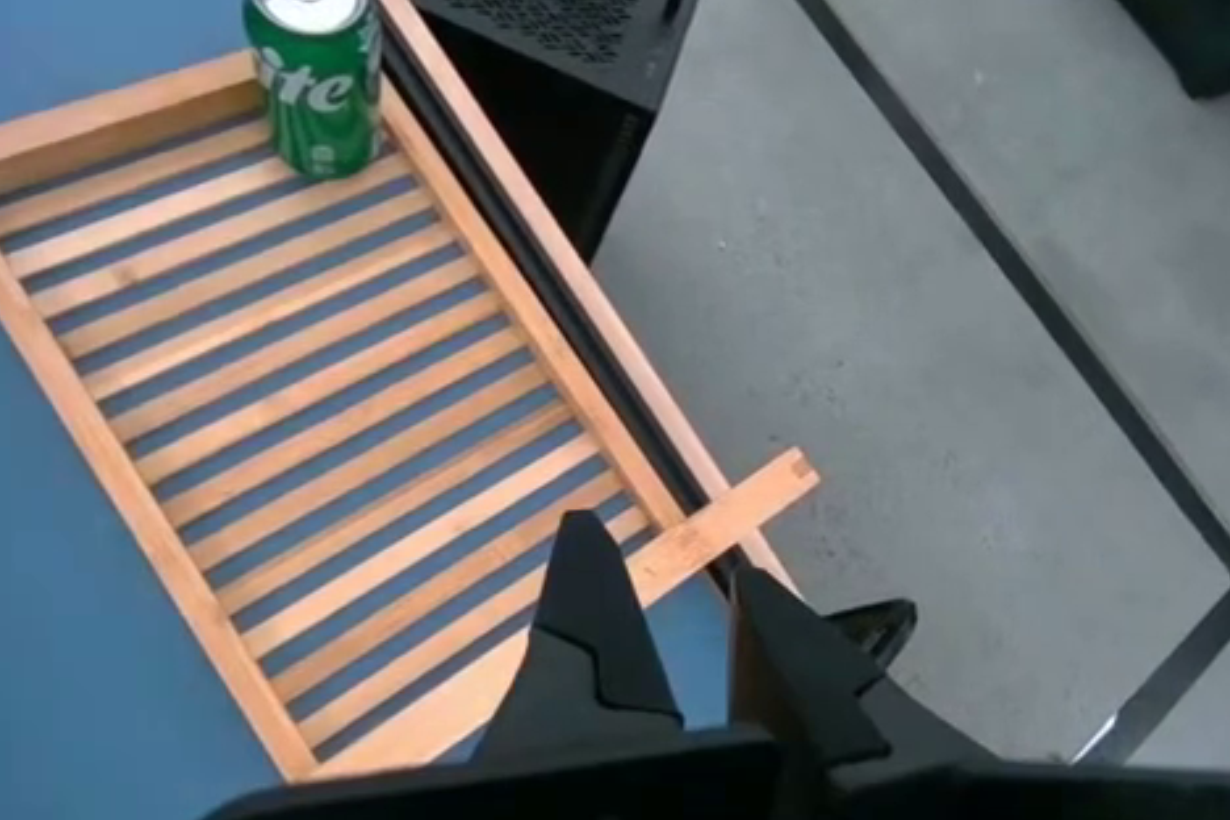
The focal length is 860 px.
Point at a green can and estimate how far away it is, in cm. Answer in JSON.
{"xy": [316, 124], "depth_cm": 45.8}
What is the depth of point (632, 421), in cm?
52.0
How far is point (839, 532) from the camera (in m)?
1.480
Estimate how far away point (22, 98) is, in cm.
48.2
